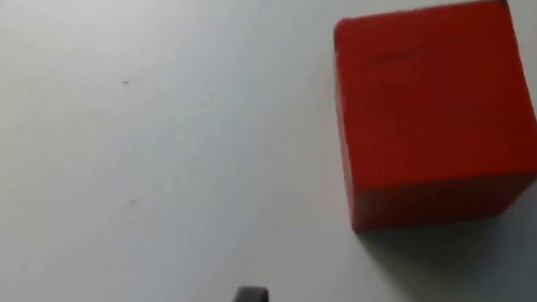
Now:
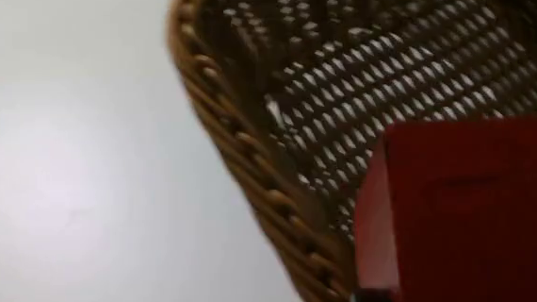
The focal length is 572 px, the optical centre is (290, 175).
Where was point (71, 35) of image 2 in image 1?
out of view
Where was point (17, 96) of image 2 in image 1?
out of view
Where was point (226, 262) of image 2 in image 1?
out of view
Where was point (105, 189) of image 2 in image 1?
out of view
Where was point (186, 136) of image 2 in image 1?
out of view
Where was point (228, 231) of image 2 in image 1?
out of view
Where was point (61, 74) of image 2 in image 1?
out of view
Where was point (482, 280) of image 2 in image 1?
moved
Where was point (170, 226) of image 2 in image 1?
out of view
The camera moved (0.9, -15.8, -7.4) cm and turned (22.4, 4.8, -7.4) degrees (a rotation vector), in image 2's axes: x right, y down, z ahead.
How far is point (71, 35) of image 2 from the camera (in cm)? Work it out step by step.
Match in image 1: out of view, so can't triangulate
Estimated depth ≈ 54.5 cm
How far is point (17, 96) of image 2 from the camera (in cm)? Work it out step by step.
Match in image 1: out of view, so can't triangulate
Estimated depth ≈ 48.8 cm
